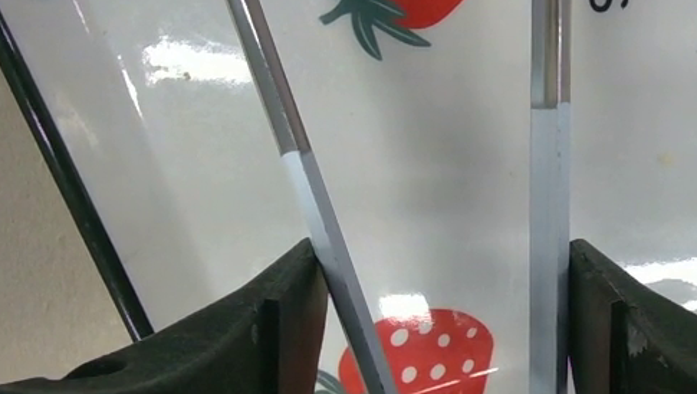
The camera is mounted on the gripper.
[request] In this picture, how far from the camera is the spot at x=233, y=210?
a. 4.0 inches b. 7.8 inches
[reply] b.
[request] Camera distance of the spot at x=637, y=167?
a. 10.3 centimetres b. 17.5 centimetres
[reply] b.
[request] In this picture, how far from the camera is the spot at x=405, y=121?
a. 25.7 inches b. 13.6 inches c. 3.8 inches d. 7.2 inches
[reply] d.
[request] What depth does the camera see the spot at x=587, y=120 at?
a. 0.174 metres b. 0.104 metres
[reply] a.
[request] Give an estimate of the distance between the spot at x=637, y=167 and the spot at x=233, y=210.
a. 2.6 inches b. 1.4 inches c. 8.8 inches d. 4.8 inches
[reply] d.
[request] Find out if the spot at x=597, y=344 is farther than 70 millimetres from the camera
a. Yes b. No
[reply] a.
